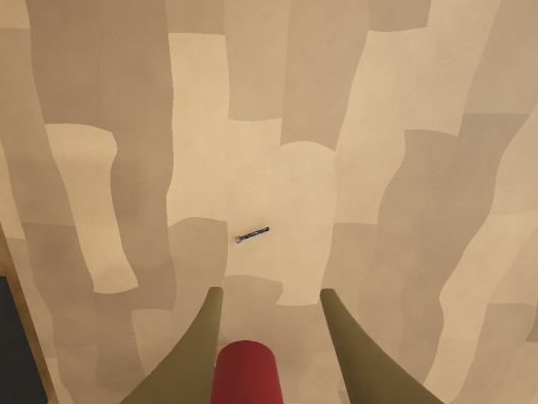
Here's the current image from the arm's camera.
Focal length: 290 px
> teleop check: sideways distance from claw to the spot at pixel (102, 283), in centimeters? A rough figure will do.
For the spot at pixel (102, 283): 12 centimeters left.
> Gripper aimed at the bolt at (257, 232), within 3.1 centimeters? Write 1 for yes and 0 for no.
1
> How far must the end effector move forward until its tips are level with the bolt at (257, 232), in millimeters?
About 77 millimeters.
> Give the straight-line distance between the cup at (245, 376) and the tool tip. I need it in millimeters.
roughly 125 millimeters
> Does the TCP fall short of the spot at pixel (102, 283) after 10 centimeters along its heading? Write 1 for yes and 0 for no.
0
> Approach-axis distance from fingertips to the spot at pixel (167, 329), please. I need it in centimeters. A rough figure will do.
8 centimeters in the pointing direction.
